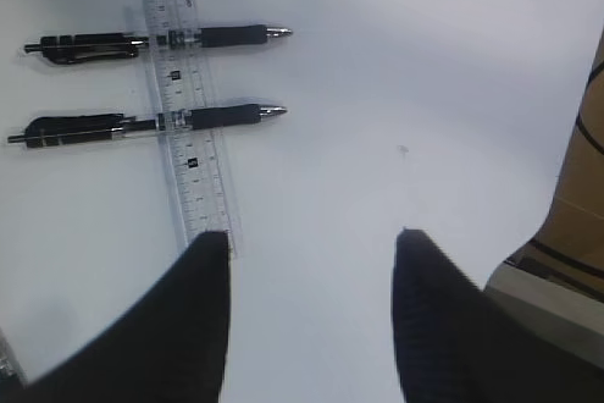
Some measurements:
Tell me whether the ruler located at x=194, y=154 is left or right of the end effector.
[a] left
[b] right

a

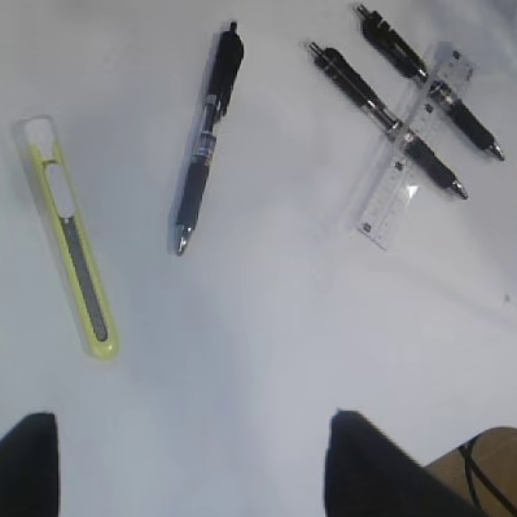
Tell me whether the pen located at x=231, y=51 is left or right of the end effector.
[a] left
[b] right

b

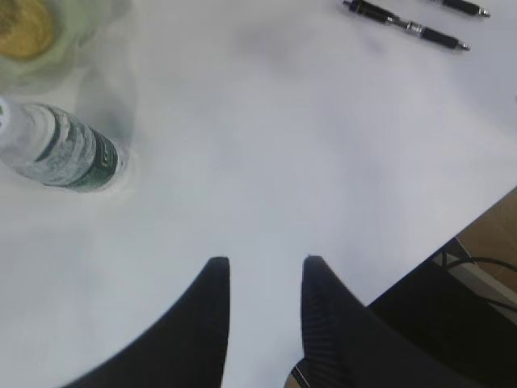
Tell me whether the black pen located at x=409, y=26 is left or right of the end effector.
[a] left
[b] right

b

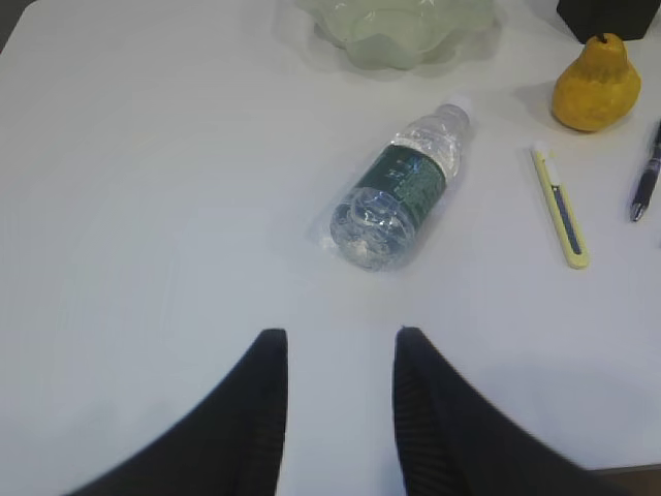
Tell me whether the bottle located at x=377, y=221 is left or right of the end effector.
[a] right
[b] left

a

